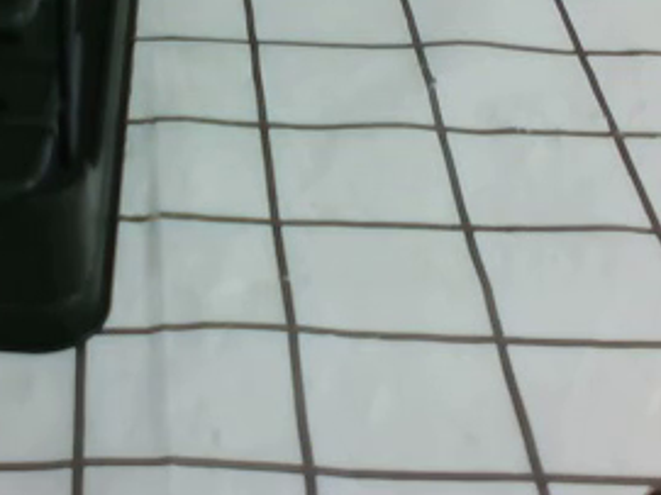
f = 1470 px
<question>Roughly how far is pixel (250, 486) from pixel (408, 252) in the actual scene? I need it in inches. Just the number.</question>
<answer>3.5</answer>
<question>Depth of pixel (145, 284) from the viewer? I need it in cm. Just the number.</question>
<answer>37.1</answer>
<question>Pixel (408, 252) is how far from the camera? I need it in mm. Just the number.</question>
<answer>395</answer>
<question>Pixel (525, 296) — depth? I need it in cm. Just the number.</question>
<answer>39.1</answer>
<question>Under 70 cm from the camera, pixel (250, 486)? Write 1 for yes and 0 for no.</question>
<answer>1</answer>
